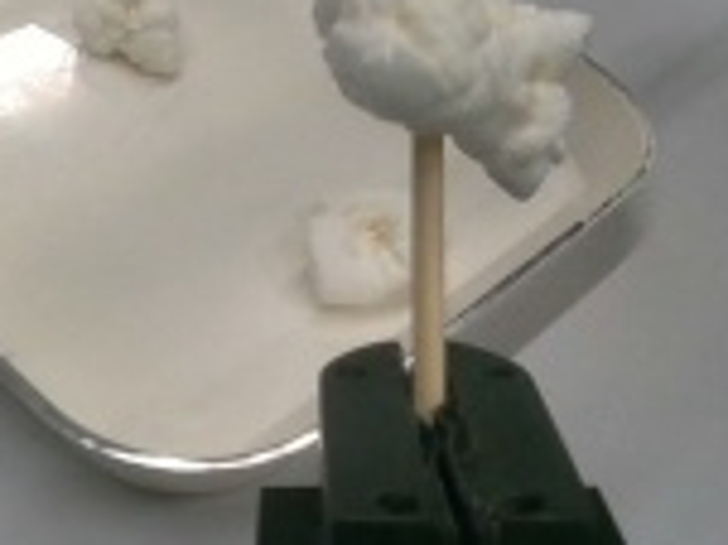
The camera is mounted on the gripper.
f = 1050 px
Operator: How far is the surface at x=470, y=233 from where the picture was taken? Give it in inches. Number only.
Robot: 8.7
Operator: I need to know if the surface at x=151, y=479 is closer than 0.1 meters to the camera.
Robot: No.
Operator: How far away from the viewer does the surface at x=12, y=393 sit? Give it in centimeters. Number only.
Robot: 15.9
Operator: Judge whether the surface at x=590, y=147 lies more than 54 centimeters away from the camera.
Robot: No.
